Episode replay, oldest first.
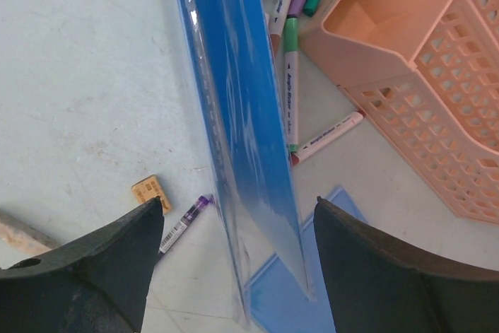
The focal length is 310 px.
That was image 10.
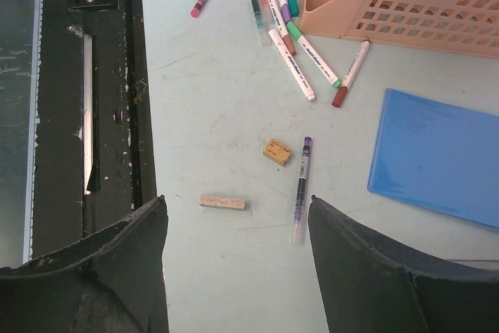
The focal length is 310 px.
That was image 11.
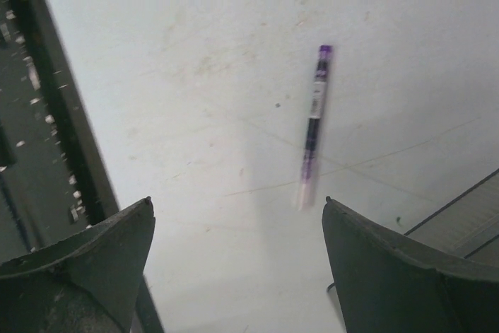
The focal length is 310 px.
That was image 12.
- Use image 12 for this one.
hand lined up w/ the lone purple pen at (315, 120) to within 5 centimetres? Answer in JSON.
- {"answer": false}
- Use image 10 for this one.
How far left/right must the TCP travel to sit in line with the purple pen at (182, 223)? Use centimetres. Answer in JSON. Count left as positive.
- {"left_cm": 4.9}
